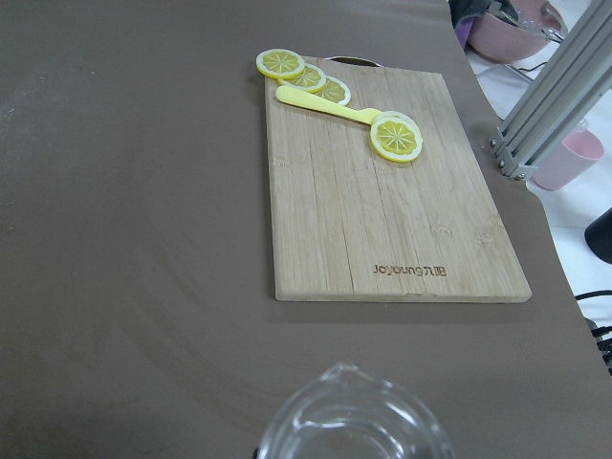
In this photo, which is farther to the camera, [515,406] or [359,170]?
[359,170]

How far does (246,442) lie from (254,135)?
0.994 ft

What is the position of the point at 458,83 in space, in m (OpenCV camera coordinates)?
(0.212, -0.203, 0.620)

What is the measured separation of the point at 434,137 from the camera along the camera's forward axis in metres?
0.51

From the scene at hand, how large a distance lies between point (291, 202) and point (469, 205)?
0.622 ft

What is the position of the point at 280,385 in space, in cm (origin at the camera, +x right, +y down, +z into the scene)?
(-2.0, 11.9, 33.2)

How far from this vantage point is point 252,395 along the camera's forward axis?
0.32m

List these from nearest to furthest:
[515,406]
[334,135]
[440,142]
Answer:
[515,406] → [334,135] → [440,142]

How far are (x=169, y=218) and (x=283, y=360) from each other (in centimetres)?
16.1

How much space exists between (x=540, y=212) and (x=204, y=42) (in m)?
0.45

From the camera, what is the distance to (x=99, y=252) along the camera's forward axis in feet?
1.19

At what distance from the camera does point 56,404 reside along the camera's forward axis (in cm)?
29.4

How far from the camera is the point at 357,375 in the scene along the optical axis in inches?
13.71

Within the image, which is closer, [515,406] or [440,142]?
[515,406]

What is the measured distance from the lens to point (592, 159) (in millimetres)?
619

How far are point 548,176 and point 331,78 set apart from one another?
37.8 centimetres

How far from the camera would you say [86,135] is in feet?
1.41

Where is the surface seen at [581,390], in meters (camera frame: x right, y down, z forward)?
(0.239, 0.142, 0.384)

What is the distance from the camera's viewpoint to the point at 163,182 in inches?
16.40

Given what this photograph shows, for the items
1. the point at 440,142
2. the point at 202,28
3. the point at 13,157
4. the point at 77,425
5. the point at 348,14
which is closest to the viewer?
the point at 77,425

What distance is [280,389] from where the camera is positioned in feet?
1.08

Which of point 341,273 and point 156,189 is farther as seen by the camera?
point 156,189

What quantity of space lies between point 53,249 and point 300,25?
0.45m
